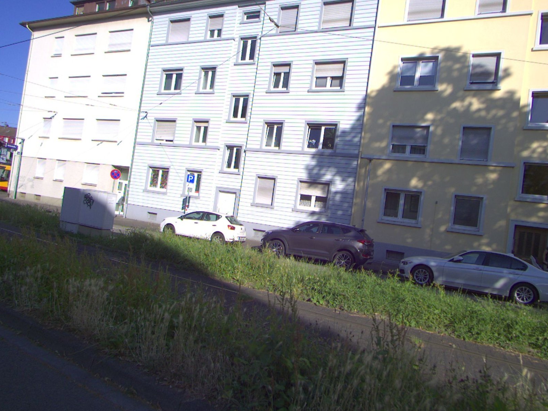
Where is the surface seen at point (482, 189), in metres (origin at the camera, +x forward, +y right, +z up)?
(14.12, 8.88, 0.63)

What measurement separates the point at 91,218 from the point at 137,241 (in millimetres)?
2350

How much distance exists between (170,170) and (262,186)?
6303 millimetres

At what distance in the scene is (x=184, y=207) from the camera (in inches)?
802

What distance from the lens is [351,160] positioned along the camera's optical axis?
54.1ft

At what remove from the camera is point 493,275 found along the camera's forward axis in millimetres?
9996

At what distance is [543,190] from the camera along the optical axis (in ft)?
52.3

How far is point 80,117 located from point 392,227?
22537mm

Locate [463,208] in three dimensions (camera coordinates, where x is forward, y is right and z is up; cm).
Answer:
(1455, 833, -11)

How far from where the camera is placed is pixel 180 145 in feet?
68.3

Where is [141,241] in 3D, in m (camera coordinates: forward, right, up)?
(9.24, -3.57, -0.95)

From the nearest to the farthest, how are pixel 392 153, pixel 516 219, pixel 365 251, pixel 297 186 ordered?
pixel 365 251
pixel 516 219
pixel 392 153
pixel 297 186

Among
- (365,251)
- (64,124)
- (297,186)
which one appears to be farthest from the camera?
(64,124)

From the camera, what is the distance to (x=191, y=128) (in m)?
20.7

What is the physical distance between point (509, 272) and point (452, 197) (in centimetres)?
529

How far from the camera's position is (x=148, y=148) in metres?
21.9

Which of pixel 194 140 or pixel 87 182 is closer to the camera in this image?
pixel 194 140

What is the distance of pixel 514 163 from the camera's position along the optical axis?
13.7 m

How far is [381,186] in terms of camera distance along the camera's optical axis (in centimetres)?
1587

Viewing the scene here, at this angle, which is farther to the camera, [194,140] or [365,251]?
[194,140]

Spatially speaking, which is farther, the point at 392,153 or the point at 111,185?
the point at 111,185

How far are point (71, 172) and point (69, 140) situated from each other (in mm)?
2248

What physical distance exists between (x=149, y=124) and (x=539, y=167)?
21.5 metres
